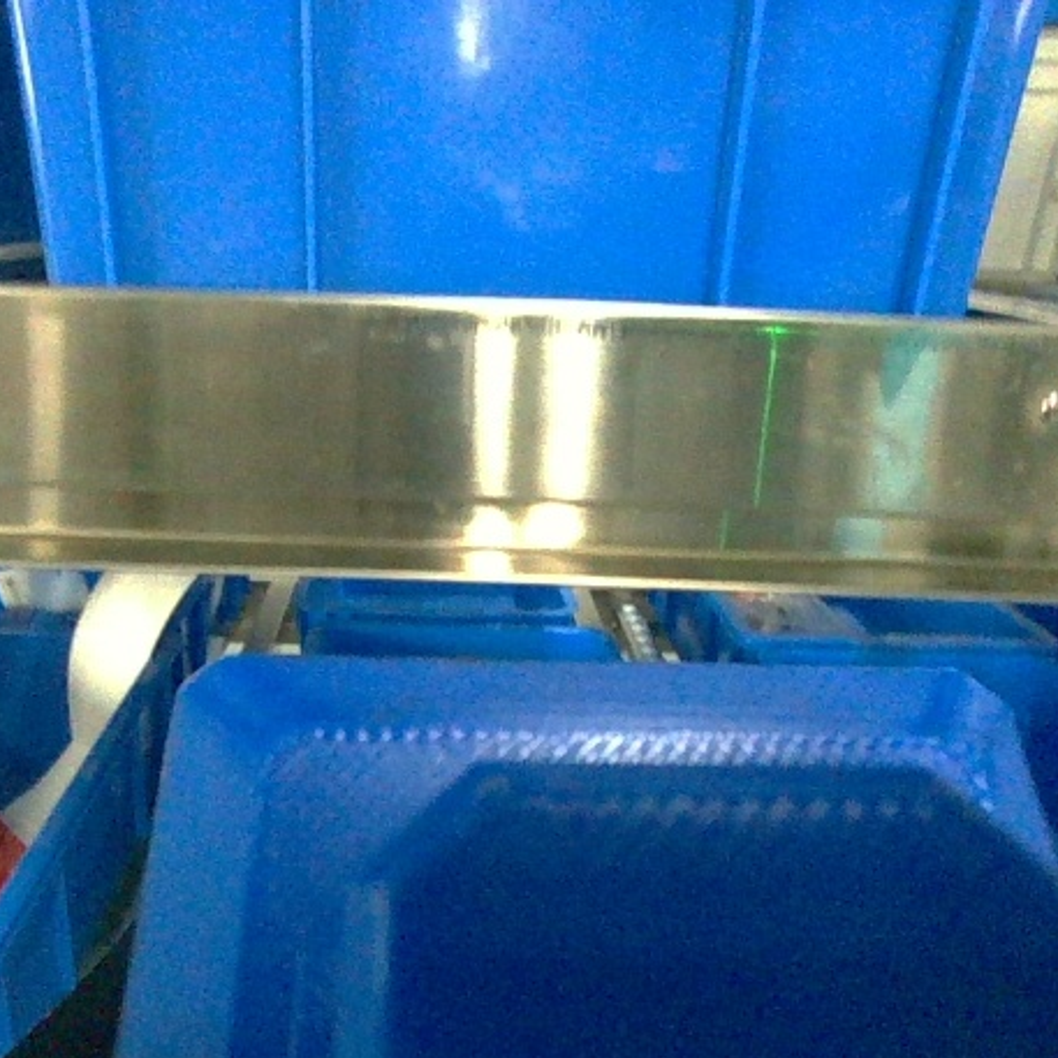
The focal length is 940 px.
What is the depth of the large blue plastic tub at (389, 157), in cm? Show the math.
Real size ~ 30.4 cm
Endpoints: (35, 157), (1003, 157)
Size in pixels = 1003 - 35 = 968 px
Distance from the camera = focal length * real size / size in pixels = 940 * 30.4 / 968 = 29.5 cm
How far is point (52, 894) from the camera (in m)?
0.637
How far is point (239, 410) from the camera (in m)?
0.297
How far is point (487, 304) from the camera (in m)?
0.289
